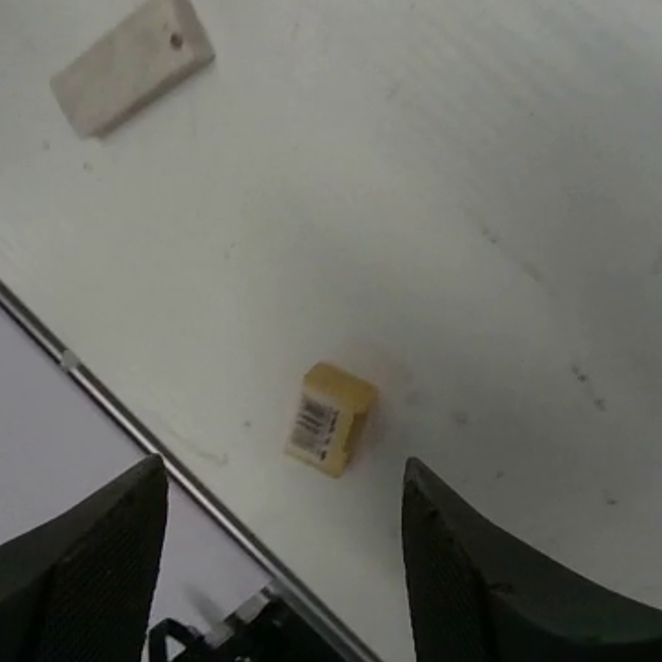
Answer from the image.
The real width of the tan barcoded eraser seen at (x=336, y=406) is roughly 2.1cm.
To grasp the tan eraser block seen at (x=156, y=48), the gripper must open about 2.4cm.
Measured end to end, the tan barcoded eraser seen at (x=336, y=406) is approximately 3.4cm.
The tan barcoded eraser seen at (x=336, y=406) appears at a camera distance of 22.8cm.
